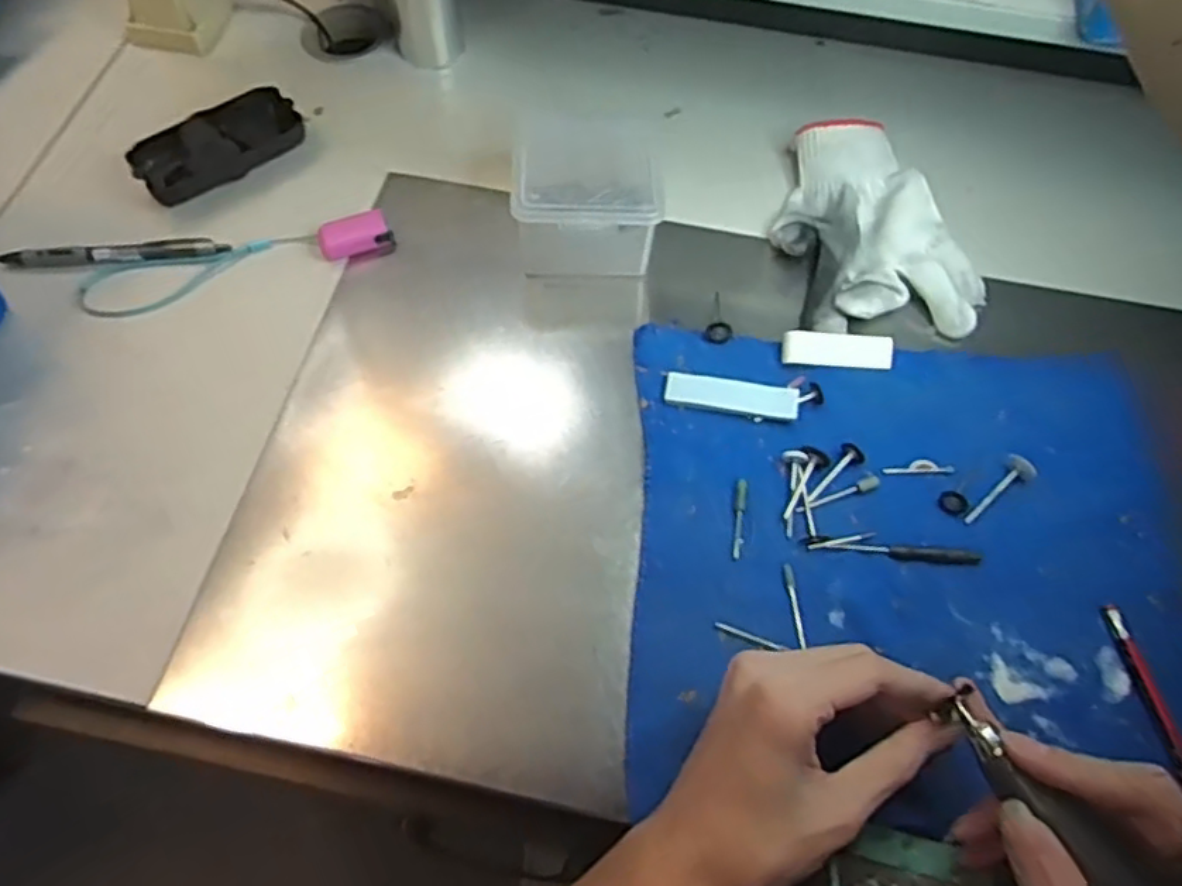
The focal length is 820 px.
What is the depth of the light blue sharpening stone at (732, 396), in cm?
47.5
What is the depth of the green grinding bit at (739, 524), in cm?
44.3
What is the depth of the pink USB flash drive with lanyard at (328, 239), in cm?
51.3
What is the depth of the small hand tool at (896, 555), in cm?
43.4
